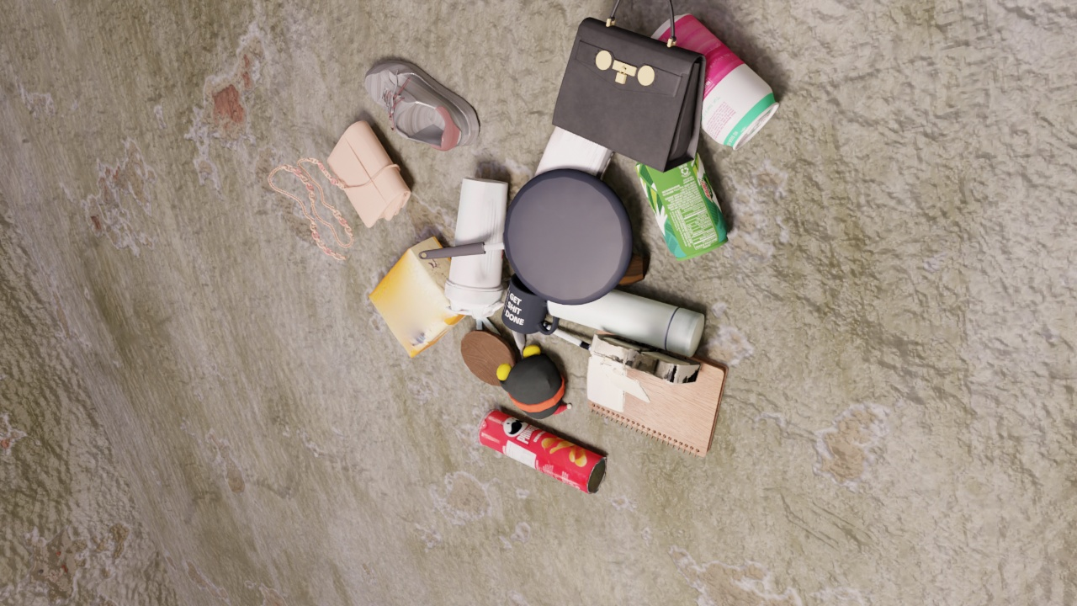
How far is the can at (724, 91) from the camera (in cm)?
94.9
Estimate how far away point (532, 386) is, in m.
1.25
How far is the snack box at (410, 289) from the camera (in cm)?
138.1
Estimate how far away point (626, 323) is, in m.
1.11
